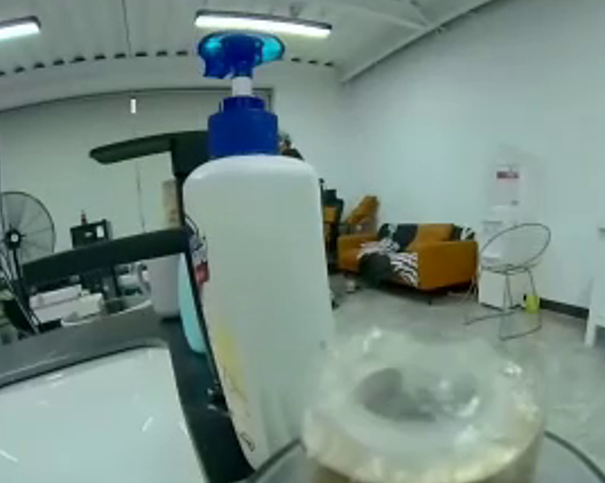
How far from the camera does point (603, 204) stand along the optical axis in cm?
179.4

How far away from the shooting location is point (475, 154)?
9.674 ft

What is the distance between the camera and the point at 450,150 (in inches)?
127.97

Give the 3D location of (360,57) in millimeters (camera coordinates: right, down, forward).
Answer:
(626, -2499, 4548)

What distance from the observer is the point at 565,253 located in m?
2.081

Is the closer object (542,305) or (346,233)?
(542,305)

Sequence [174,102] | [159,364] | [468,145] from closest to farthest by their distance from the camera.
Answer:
[159,364], [468,145], [174,102]

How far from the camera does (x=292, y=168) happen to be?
5.17 inches

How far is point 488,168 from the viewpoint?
279.6 centimetres

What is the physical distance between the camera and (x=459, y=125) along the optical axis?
10.234 ft

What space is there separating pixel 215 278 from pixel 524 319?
258.2cm

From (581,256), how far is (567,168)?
695 millimetres

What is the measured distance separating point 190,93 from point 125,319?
475.6 centimetres

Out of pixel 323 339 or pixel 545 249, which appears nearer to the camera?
pixel 323 339

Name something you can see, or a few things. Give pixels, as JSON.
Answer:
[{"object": "bottle", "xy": [421, 477]}]

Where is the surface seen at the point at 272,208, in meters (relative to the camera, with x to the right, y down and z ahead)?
(-0.011, -0.011, 0.127)

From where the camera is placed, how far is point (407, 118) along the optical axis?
3867 millimetres

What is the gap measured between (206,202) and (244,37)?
0.244 ft
